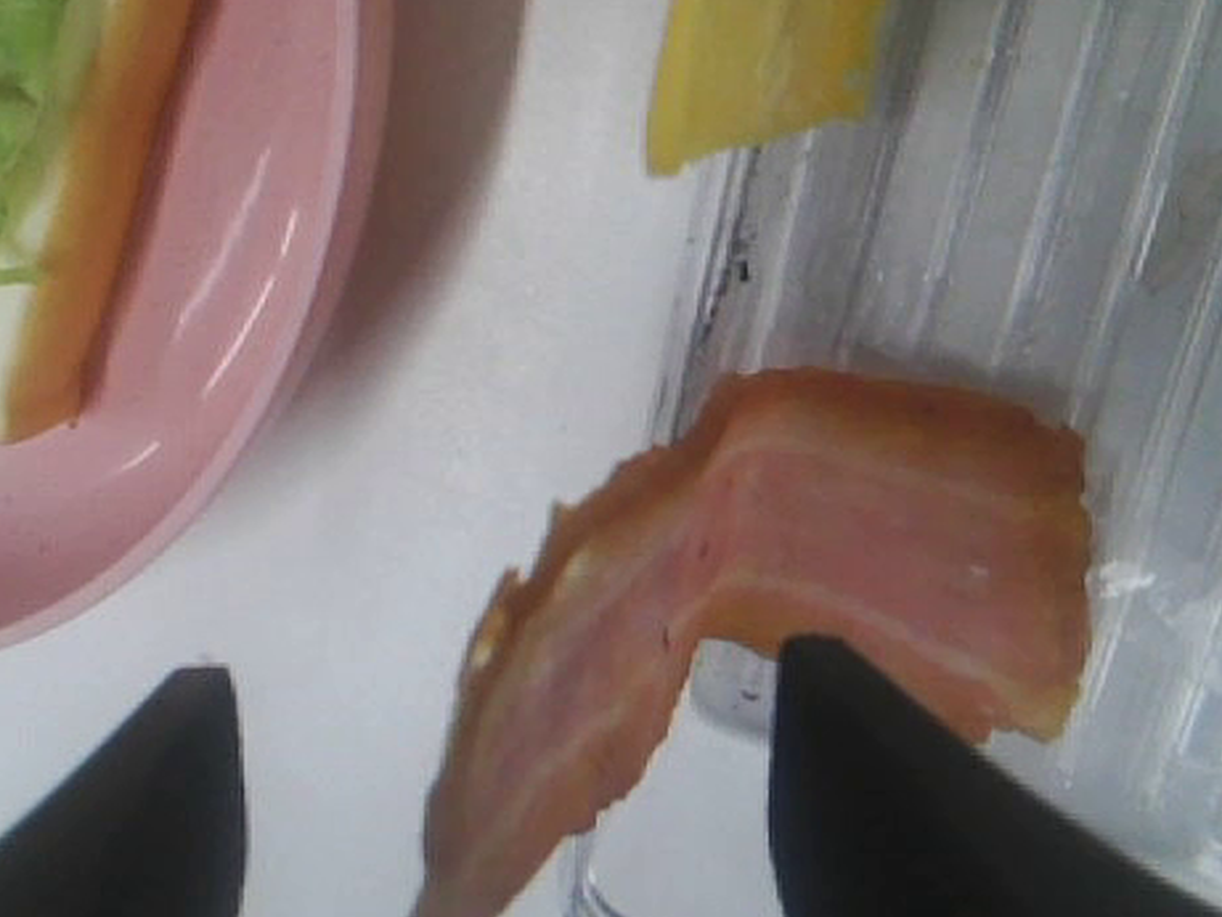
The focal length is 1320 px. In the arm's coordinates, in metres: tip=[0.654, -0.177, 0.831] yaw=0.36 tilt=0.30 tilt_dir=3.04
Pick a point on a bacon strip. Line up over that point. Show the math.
Bacon strip: at (897, 518)
Spot straight below the gripper: (486, 748)
Gap right in the picture ≈ 0.039 m
Gap up in the picture ≈ 0.005 m
Picture right, in the arm's axes = (cos(yaw), sin(yaw)) = (cos(0.36), sin(0.36)) = (0.936, 0.352)
Picture up, in the arm's axes = (-sin(yaw), cos(yaw)) = (-0.352, 0.936)
Move = gap right × picture right + gap up × picture up = 0.039 × (0.936, 0.352) + 0.005 × (-0.352, 0.936) = (0.035, 0.018) m
New position = tip + move = (0.654, -0.177) + (0.035, 0.018) = (0.689, -0.159) m
Distance to move = √(0.035² + 0.018²) = 0.039 m
Lined up before moving (within 0.02 m)? 0.039 ≥ 0.02, so no
